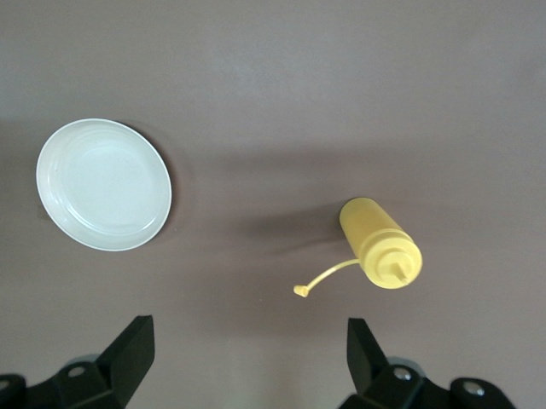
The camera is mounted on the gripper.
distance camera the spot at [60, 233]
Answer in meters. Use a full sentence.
Measured from the camera, the spot at [60, 233] is 0.527 m away.
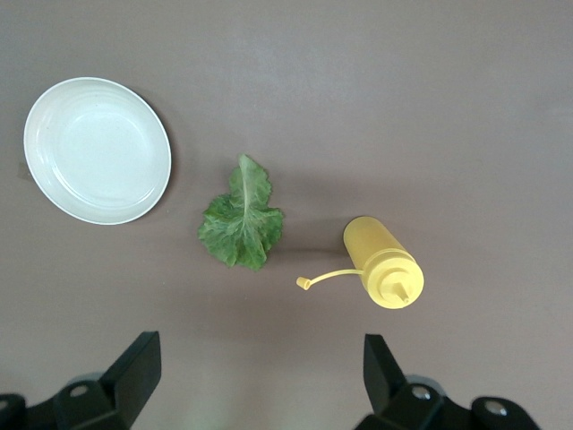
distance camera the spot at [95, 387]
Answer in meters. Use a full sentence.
Measured from the camera, the spot at [95, 387] is 0.111 m away.
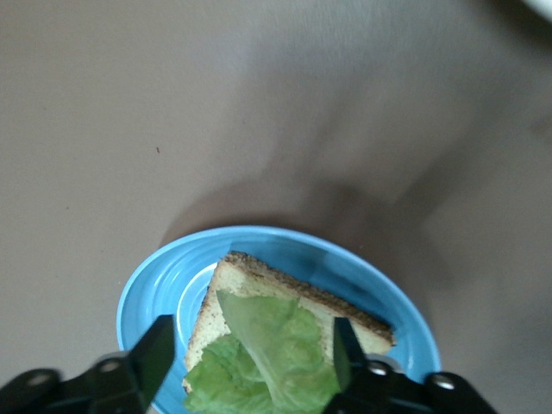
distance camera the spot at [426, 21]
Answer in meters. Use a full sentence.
Measured from the camera, the spot at [426, 21] is 0.137 m away.
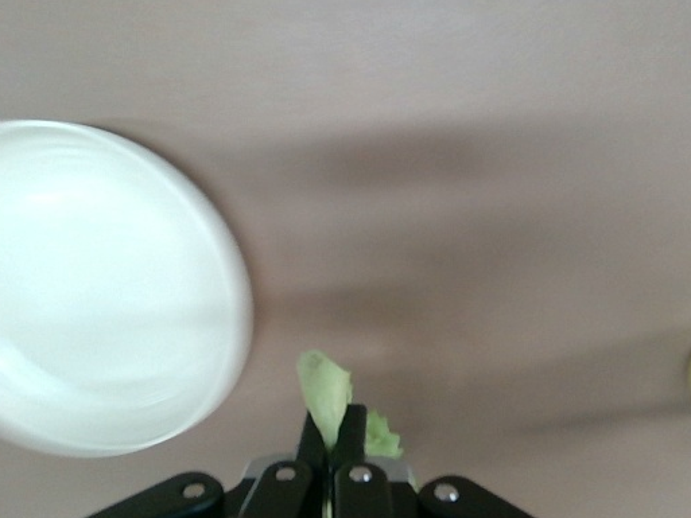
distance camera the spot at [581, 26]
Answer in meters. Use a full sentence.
Measured from the camera, the spot at [581, 26] is 0.253 m away.
